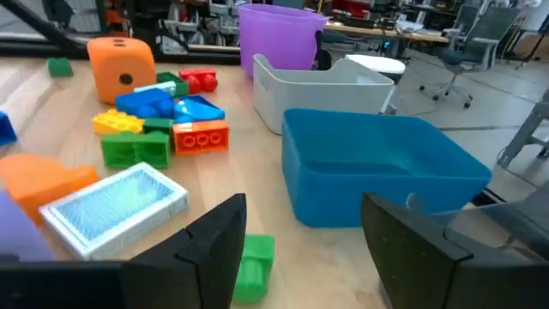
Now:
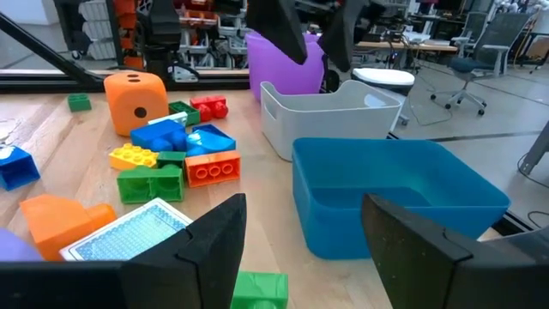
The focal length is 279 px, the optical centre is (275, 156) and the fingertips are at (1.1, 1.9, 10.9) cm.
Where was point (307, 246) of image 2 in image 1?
[295, 216]
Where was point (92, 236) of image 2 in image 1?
[73, 196]
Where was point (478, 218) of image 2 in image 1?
[459, 189]
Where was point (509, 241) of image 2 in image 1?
[485, 210]
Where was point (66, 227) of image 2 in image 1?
[46, 186]
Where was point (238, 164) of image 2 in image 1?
[227, 134]
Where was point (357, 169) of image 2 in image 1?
[347, 143]
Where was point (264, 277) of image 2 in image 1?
[250, 238]
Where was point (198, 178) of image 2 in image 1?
[185, 146]
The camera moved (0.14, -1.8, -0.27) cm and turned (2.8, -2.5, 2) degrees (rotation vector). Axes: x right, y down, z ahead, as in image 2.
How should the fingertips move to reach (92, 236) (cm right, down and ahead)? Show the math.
In image 1: (73, 196)
Lens distortion: small
Without the rotation = (73, 196) rotated by (-2.8, 2.5, -2) degrees = (91, 215)
Shift in y = 215 − 236 = -21 px
Pixels from centre = 215 − 156 = 59 px
Depth = (focal length × move down − pixels from centre × move ahead) ÷ shift = (279 × (-1.8) − 59 × (-0.27)) ÷ (-21) = (-502.2 − (-15.93)) ÷ (-21) = -486.27 ÷ (-21) = 23.2 cm
Right of the camera ≈ -15.5 cm
Down from the camera ≈ 6.7 cm
From the fingertips = (right, down, depth) − fingertips = (-15.5, 6.7, 23.2) − (1.1, 1.9, 10.9) = (-16.6, 4.8, 12.3) cm
Is that point where the fingertips would close? no
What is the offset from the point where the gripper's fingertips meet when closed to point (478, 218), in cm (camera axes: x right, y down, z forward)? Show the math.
In image 1: (459, 189)
Lens distortion: small
Without the rotation = (459, 189) rotated by (-2.8, 2.5, -2) degrees = (480, 197)
Shift in y = 197 − 218 = -21 px
Pixels from centre = 197 − 156 = 41 px
Depth = (focal length × move down − pixels from centre × move ahead) ÷ shift = (279 × (-1.8) − 41 × (-0.27)) ÷ (-21) = (-502.2 − (-11.07)) ÷ (-21) = -491.13 ÷ (-21) = 23.4 cm
Right of the camera ≈ 17.2 cm
Down from the camera ≈ 5.3 cm
From the fingertips = (right, down, depth) − fingertips = (17.2, 5.3, 23.4) − (1.1, 1.9, 10.9) = (16.1, 3.4, 12.5) cm
Is that point where the fingertips would close? no
